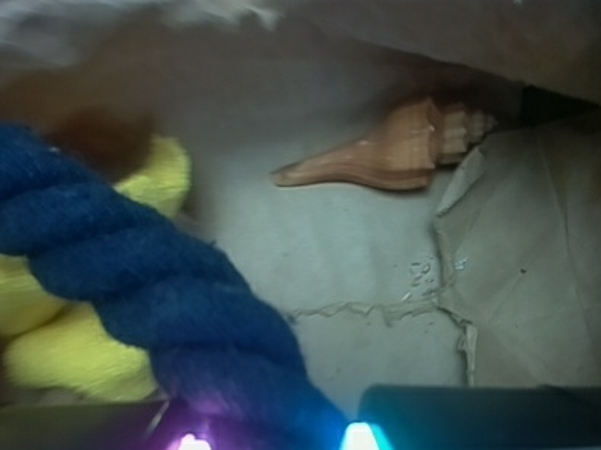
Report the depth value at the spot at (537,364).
0.187 m.
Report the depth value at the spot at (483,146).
0.192 m.
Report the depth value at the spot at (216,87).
0.178 m.
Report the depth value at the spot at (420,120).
0.184 m.
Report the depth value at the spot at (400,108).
0.193 m.
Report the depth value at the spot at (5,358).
0.176 m.
